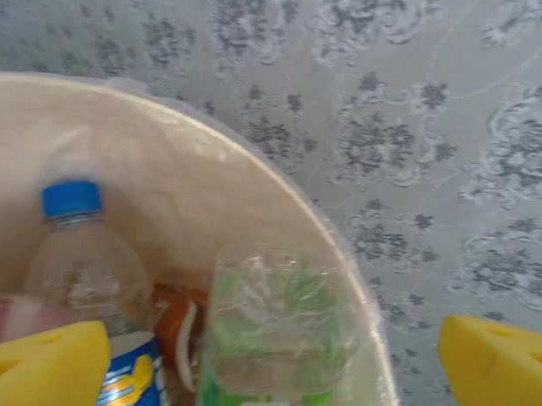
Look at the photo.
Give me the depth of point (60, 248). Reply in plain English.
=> The z-distance from the camera to point (60, 248) is 18 centimeters.
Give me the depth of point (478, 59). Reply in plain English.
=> The z-distance from the camera to point (478, 59) is 15 centimeters.
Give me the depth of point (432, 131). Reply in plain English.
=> The z-distance from the camera to point (432, 131) is 18 centimeters.
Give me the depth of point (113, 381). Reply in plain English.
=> The z-distance from the camera to point (113, 381) is 17 centimeters.
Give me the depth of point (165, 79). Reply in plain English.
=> The z-distance from the camera to point (165, 79) is 29 centimeters.
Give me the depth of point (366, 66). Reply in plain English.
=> The z-distance from the camera to point (366, 66) is 18 centimeters.
